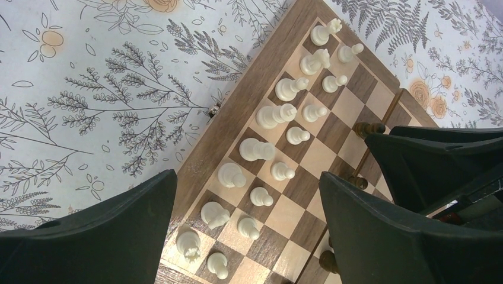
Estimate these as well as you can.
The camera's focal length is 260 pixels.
For the fingertips to be even with the dark pawn at <363, 128>, the arm must advance 0.091 m.
The distance from the fingertips to the board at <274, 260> is 0.114 m.
Measured left/right from the fingertips, the dark pawn at <363, 128> sits 0.111 m to the right.
